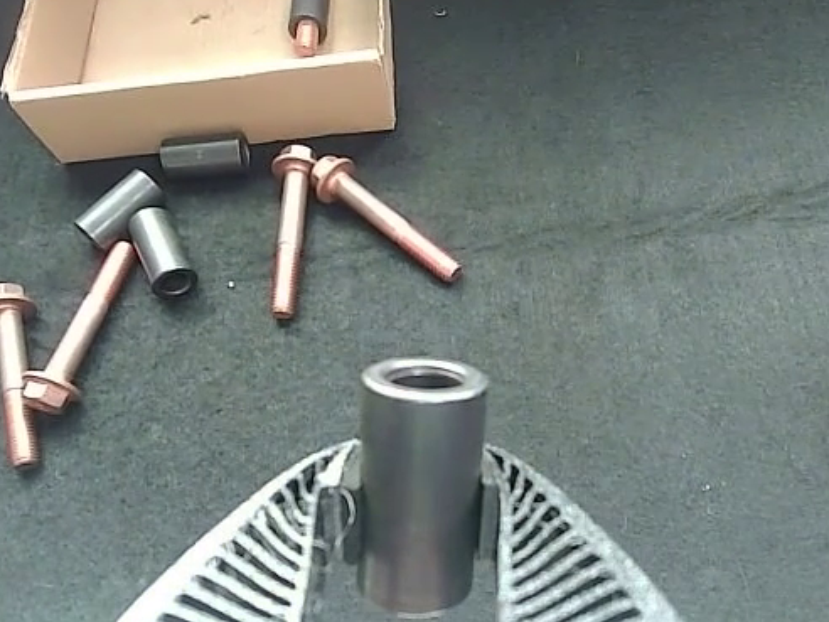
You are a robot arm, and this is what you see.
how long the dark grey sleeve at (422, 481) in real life roughly 1.6 inches
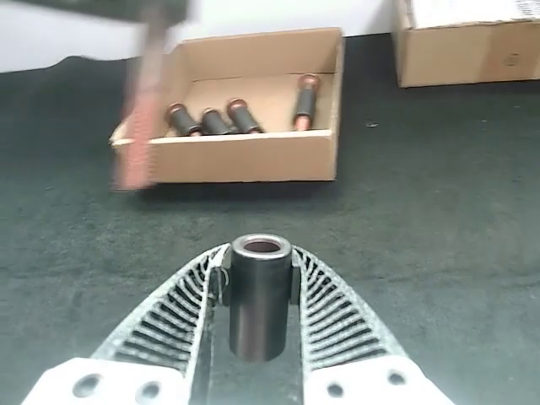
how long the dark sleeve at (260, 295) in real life roughly 1.6 inches
